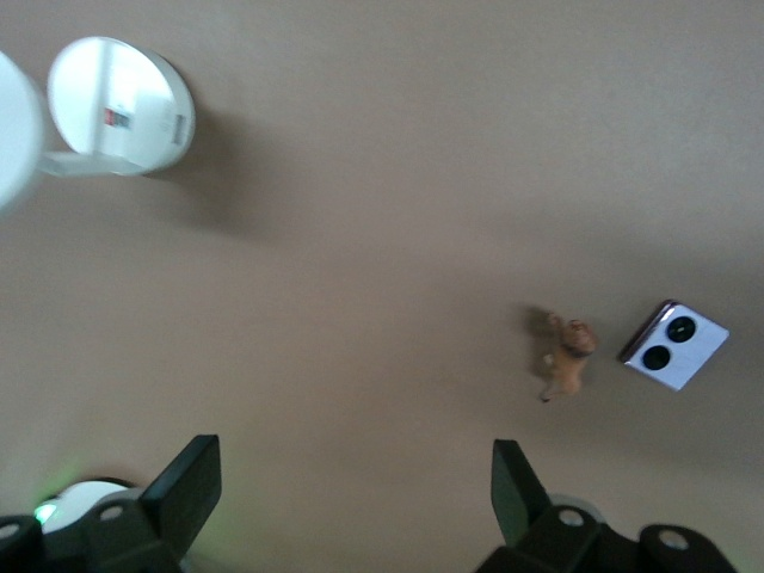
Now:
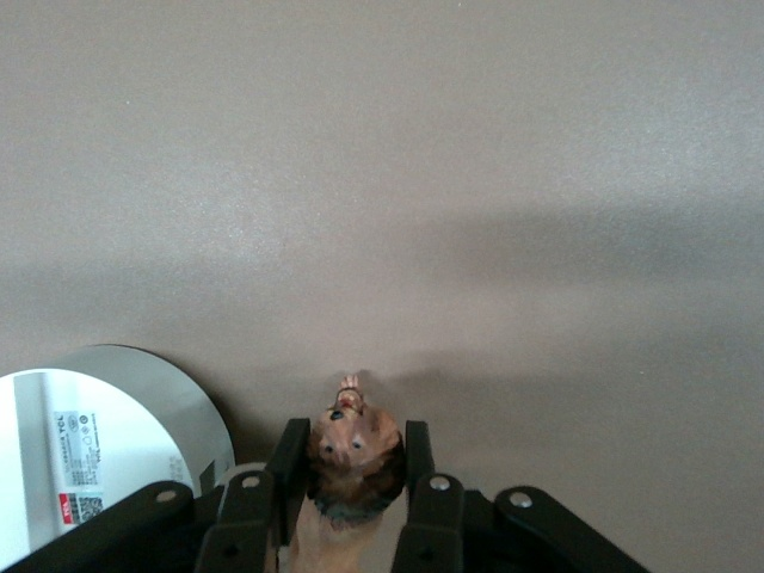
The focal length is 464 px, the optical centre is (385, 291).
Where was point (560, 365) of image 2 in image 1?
[350, 123]
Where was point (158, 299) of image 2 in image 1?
[170, 30]
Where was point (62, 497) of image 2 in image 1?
[106, 110]
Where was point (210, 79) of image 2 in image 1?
out of view
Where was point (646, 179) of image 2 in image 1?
[407, 47]
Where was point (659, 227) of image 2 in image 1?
[407, 71]
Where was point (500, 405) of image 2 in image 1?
[320, 134]
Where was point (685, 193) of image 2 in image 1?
[421, 59]
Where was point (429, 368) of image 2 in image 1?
[293, 106]
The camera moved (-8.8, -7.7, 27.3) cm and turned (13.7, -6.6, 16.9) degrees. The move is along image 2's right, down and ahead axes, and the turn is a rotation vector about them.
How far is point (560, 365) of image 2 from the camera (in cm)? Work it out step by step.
Same point in image 1: (350, 123)
Lens distortion: small
Without the rotation = (350, 123) rotated by (-13.7, 6.6, -16.9) degrees = (375, 248)
Parallax in x = 375 - 560 = -185 px
Pixels from centre = 375 - 385 = -10 px
Depth = (focal length · move right - pixels from centre · move ahead) / parallax = (464 · (-8.8) - (-10) · 27.3) / (-185) = (-4083.2 - (-273)) / (-185) = -3810.2 / (-185) = 20.6 cm
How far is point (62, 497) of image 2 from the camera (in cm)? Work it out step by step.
Same point in image 1: (106, 110)
Lens distortion: small
Without the rotation = (106, 110) rotated by (-13.7, 6.6, -16.9) degrees = (163, 306)
Parallax in y = 306 - 497 = -191 px
Pixels from centre = 306 - 291 = 15 px
Depth = (focal length · move down - pixels from centre · move ahead) / parallax = (464 · (-7.7) - 15 · 27.3) / (-191) = (-3572.8 - 409.5) / (-191) = -3982.3 / (-191) = 20.8 cm
